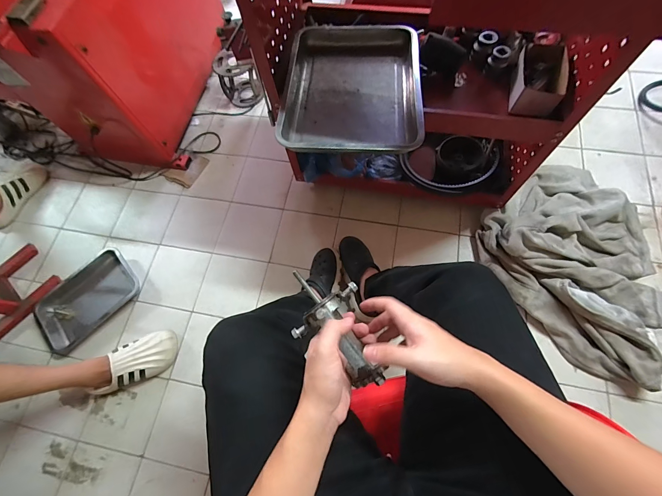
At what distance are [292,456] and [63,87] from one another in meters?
1.161

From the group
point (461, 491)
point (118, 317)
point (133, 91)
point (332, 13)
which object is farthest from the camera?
point (133, 91)

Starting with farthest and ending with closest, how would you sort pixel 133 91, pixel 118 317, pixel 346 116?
1. pixel 133 91
2. pixel 118 317
3. pixel 346 116

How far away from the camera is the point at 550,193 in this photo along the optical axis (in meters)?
0.941

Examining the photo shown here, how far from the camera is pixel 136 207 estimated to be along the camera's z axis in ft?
3.577

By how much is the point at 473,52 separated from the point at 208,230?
913 mm

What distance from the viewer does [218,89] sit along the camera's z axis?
4.047 feet

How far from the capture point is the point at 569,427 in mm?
268

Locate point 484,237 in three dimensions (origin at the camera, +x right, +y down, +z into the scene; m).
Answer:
(0.457, -0.033, 0.912)

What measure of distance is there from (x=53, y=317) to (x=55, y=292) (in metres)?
0.079

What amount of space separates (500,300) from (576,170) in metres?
0.846

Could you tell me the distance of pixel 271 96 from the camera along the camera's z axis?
26.64 inches

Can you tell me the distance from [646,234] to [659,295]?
18.4 cm

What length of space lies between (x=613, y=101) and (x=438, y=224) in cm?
73.5

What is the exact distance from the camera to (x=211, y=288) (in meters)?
0.969

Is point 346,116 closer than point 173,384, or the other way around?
point 346,116

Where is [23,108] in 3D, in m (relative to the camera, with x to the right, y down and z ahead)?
(-1.174, -0.534, 1.165)

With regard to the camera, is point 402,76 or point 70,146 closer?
point 402,76

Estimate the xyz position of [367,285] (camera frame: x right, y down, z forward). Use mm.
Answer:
(96, 99, 802)

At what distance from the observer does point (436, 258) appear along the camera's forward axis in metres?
0.967

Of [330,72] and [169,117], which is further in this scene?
[169,117]

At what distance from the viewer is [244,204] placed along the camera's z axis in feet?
3.494

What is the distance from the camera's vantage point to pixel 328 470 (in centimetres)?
34.4
